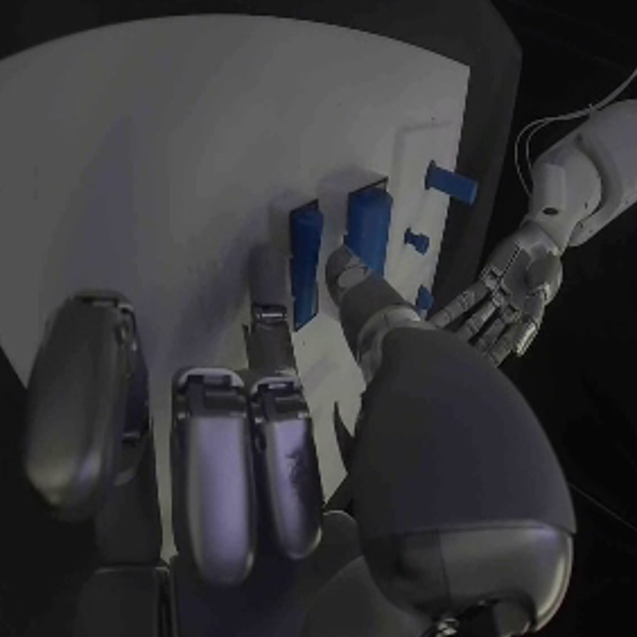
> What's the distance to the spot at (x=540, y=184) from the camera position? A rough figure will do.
Around 34 centimetres.
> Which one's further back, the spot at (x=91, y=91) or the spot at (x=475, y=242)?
The spot at (x=475, y=242).
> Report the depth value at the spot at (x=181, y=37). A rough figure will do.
Around 8 centimetres.
